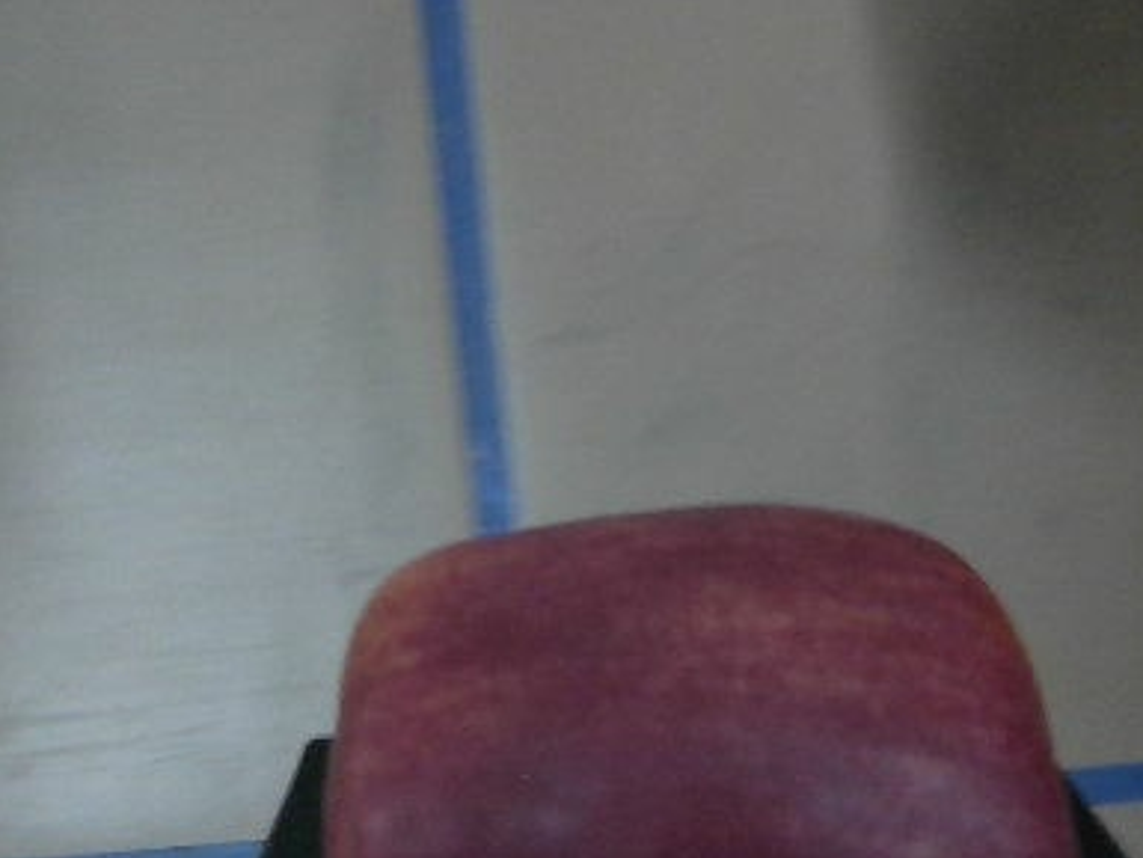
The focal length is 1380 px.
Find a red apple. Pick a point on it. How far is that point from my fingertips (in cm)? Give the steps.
Where the fingertips would meet: at (665, 797), depth ≈ 16.0 cm
Red apple: at (719, 758), depth ≈ 13.5 cm
Ahead = object depth - fingertip depth = 13.5 - 16.0 = -2.5 cm
Right of the fingertips ≈ 0.3 cm
Down from the fingertips ≈ -1.3 cm
Total distance = √(ahead² + right² + down²) = √((-2.5)² + 0.3² + (-1.3)²) = 2.8 cm
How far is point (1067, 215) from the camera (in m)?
0.295
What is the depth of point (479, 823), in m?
0.135
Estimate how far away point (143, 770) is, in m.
0.330
